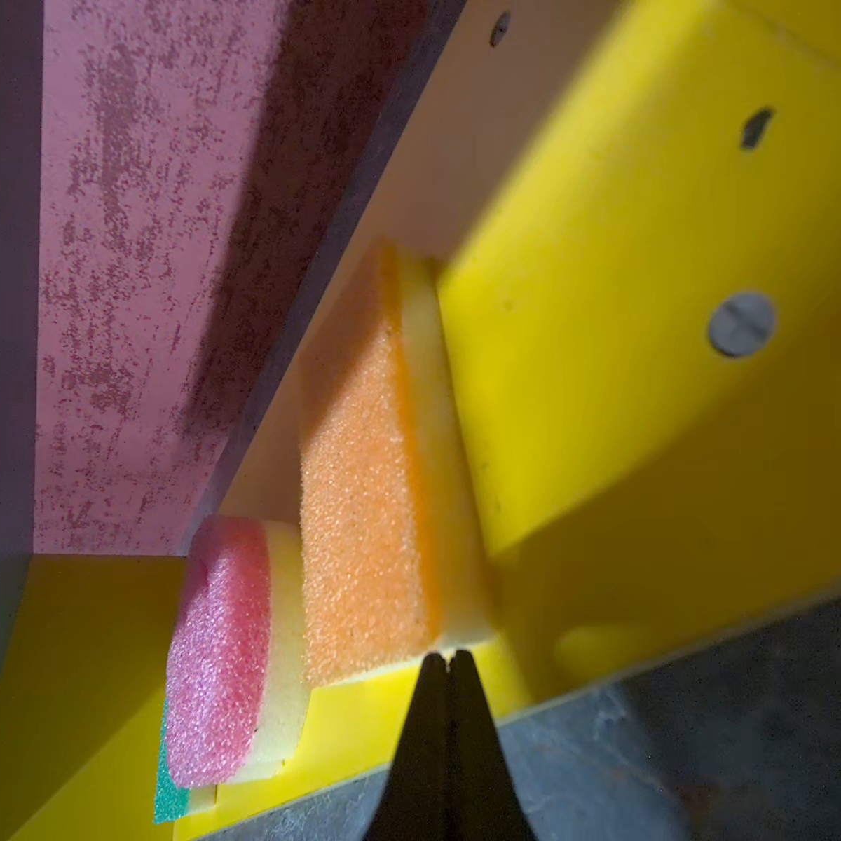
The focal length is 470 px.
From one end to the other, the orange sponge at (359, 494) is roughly 0.115m.
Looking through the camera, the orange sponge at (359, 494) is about 0.133m away.
